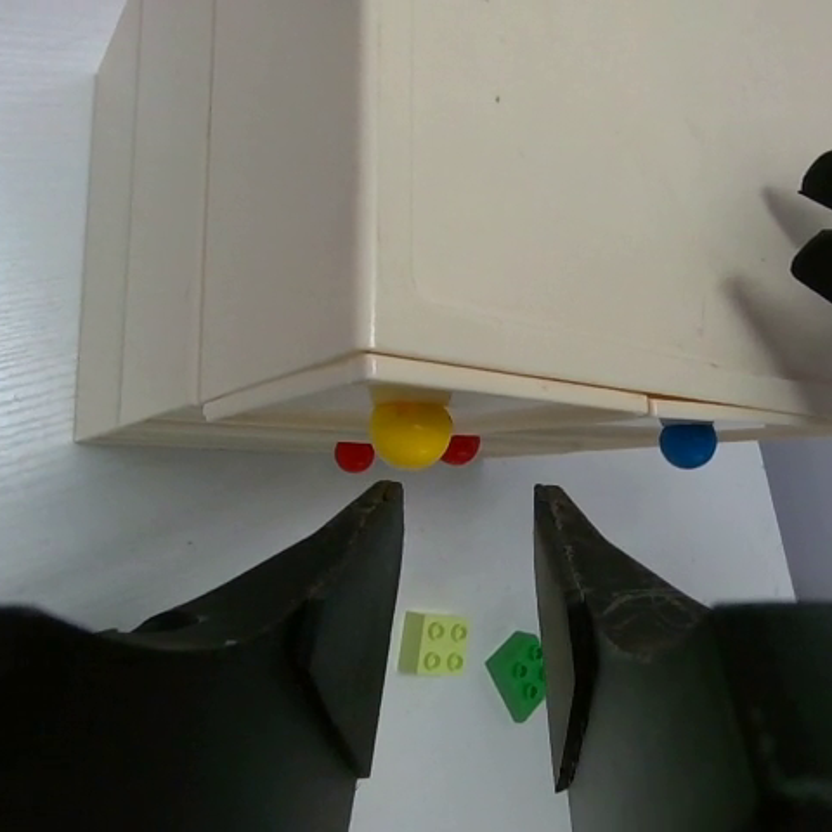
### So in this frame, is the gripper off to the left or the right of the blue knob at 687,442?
left

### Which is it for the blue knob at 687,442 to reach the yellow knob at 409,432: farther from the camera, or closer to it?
closer

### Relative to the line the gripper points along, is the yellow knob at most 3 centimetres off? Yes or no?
yes

